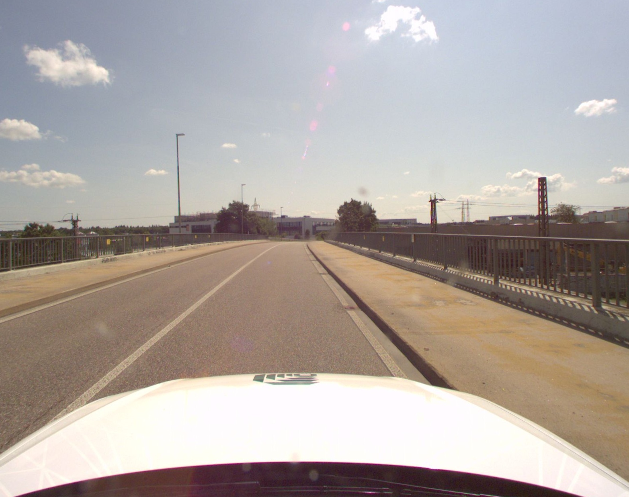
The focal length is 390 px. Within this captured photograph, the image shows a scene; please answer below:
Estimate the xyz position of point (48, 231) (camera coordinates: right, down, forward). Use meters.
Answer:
(-48.66, -3.00, 66.76)

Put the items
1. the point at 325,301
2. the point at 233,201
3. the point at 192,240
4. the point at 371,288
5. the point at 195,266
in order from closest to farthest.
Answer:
the point at 325,301
the point at 371,288
the point at 195,266
the point at 192,240
the point at 233,201

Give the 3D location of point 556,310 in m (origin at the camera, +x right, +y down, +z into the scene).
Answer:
(3.47, 0.87, 6.05)

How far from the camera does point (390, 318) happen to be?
605 centimetres

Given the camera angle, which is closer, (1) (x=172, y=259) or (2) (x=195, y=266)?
(2) (x=195, y=266)

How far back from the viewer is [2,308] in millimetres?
6587

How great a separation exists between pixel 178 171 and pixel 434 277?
73.8 feet

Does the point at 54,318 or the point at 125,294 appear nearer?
the point at 54,318

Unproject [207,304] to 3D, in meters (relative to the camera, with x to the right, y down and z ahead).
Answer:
(-2.17, 1.11, 7.74)

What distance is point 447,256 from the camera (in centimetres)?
1053

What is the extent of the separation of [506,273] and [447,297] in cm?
119

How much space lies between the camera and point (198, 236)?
3198cm

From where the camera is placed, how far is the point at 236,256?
70.7 feet

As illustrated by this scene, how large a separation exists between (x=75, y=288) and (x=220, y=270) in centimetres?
583

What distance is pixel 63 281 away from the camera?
9836 mm

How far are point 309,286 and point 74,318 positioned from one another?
18.0 feet

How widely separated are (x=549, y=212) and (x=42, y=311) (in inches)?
1185

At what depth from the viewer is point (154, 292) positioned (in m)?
9.14

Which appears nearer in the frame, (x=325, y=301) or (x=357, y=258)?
(x=325, y=301)

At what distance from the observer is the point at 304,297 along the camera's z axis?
8634 millimetres

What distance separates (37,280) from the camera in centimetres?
1014

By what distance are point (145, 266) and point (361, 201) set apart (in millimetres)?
67471

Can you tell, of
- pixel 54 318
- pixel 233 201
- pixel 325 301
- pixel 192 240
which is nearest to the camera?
pixel 54 318
